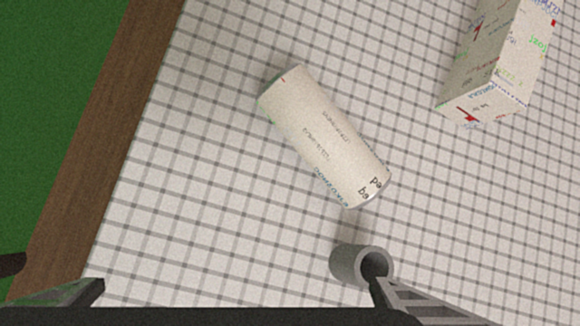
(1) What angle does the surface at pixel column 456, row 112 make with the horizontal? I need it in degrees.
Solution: 90
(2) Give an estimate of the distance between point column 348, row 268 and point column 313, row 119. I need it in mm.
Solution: 126
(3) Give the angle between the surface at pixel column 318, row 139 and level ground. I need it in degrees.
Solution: 34
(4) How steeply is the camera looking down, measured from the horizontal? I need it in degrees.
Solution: 71
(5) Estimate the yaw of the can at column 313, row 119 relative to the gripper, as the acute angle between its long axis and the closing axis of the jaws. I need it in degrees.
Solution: 48
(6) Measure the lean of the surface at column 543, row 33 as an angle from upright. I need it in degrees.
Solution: 90
